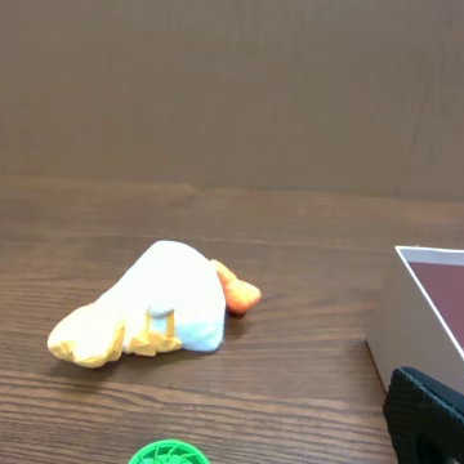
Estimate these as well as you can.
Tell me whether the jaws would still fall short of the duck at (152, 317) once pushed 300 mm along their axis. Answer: No.
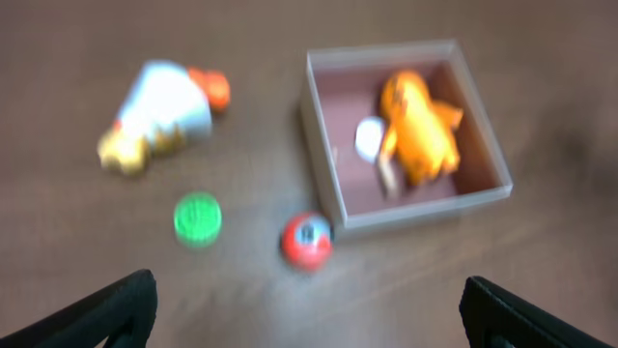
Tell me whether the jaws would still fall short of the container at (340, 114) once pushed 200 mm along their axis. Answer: Yes.
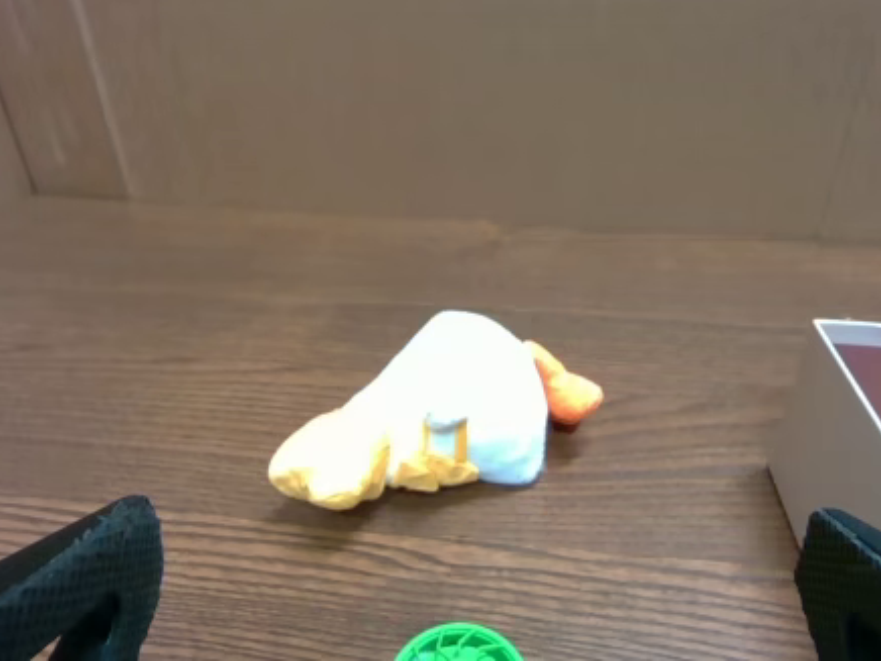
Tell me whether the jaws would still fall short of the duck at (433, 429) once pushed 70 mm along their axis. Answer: Yes.
